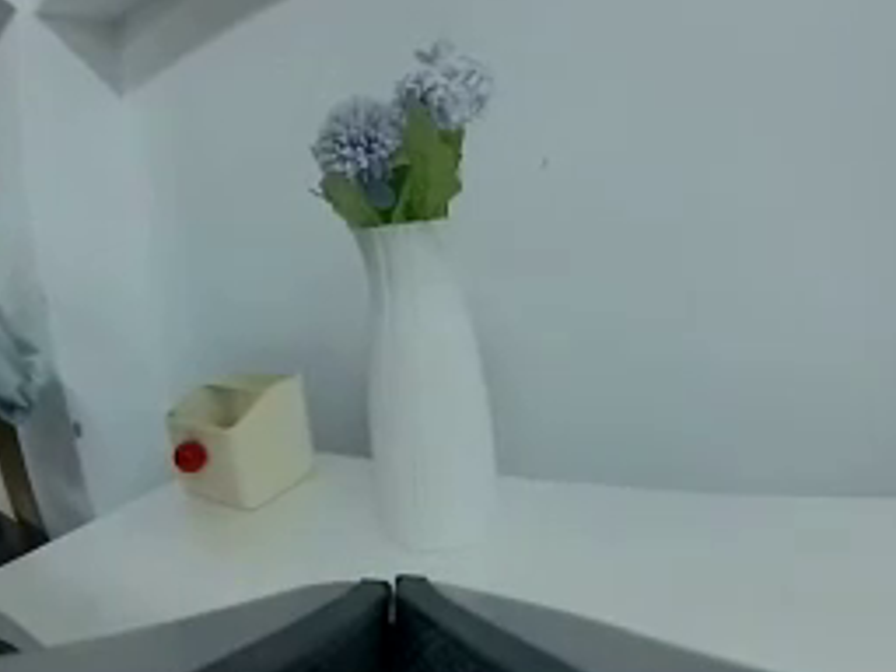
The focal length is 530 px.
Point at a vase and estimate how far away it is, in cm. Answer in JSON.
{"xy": [428, 390], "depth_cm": 36.6}
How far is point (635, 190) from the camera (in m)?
0.483
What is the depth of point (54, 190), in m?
0.814
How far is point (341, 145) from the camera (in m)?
0.316
